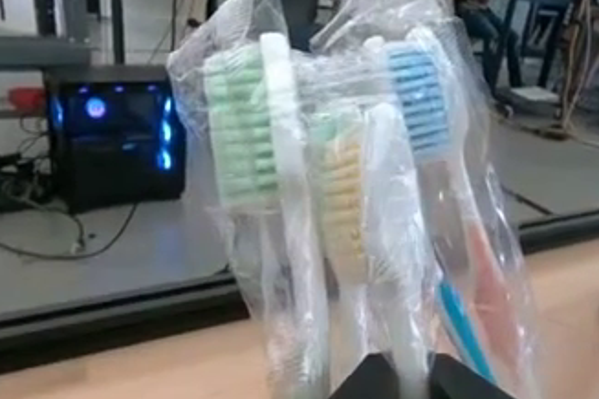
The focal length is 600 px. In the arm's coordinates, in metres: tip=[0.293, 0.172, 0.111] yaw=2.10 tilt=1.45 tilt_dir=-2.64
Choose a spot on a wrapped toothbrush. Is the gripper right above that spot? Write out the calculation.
Wrapped toothbrush: at (374, 211)
Spot straight below the gripper: (405, 374)
Gap right in the picture ≈ -0.011 m
Gap up in the picture ≈ 0.013 m
Picture right, in the arm's axes = (cos(yaw), sin(yaw)) = (cos(2.10), sin(2.10)) = (-0.505, 0.863)
Picture up, in the arm's axes = (-sin(yaw), cos(yaw)) = (-0.863, -0.505)
Move = gap right × picture right + gap up × picture up = -0.011 × (-0.505, 0.863) + 0.013 × (-0.863, -0.505) = (-0.006, -0.016) m
New position = tip + move = (0.293, 0.172) + (-0.006, -0.016) = (0.287, 0.156) m
Length of the move = √((-0.006)² + (-0.016)²) = 0.017 m
Lined up (within 0.02 m)? 0.017 < 0.02, so yes
